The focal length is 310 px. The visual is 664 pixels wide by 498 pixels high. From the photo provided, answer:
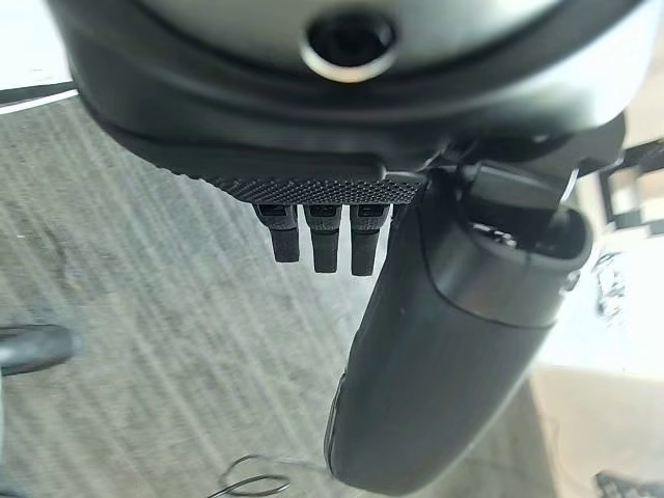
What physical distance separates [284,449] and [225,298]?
342 mm

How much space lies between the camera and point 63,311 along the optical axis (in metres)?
0.462

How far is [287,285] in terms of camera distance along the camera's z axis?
2.255ft

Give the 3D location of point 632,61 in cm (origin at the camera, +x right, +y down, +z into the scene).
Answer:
(4.4, -3.1, 4.8)

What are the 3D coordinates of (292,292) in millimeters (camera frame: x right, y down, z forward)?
(-122, 68, 694)

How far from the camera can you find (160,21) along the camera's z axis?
45 mm

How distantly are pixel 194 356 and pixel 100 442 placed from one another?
0.560ft

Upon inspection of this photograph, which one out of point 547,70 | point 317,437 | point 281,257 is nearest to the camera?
point 547,70

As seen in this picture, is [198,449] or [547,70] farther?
[198,449]

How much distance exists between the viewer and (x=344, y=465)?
0.284 ft

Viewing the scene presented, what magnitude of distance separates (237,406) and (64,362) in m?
0.280

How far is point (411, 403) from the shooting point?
69 mm

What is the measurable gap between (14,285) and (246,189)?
56.9 cm

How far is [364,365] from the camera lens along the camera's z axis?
0.072 m

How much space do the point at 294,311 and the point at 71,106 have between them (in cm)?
51.3

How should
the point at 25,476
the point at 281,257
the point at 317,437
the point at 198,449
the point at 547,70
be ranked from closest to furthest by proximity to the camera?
1. the point at 547,70
2. the point at 281,257
3. the point at 25,476
4. the point at 198,449
5. the point at 317,437

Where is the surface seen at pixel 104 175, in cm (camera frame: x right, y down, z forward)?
(-38.9, -13.7, 50.4)

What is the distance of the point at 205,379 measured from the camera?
1.878ft

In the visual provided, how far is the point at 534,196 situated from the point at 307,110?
0.134ft

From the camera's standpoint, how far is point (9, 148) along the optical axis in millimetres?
439

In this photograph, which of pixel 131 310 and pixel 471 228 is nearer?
pixel 471 228

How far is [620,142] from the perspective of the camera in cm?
5.4

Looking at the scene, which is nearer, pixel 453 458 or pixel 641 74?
pixel 641 74
